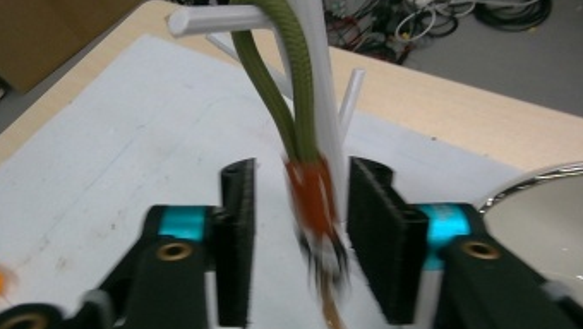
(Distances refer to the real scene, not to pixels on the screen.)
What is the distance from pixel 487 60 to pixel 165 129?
111.7cm

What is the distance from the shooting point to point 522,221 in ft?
0.633

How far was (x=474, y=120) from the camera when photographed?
0.336m

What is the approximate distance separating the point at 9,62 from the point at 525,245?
189.1 centimetres

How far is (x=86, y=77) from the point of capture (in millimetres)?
495

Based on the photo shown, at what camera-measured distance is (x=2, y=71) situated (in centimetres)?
148.5

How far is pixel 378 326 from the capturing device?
0.246 meters

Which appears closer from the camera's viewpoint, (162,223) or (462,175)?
(162,223)

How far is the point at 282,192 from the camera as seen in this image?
0.315 metres

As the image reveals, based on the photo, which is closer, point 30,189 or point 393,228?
point 393,228

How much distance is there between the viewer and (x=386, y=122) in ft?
1.092

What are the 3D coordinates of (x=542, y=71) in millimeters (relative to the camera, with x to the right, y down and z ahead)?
(715, -266, 1124)

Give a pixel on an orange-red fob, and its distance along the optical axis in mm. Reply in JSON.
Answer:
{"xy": [312, 199], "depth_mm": 120}

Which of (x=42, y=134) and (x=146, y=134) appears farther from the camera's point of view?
(x=42, y=134)

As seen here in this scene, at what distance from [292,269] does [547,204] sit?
16.4cm

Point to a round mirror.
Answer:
[561,220]

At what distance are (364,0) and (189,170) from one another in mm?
1294

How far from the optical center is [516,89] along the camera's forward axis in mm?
1110

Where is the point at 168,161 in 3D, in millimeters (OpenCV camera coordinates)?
(-121, -2, 358)
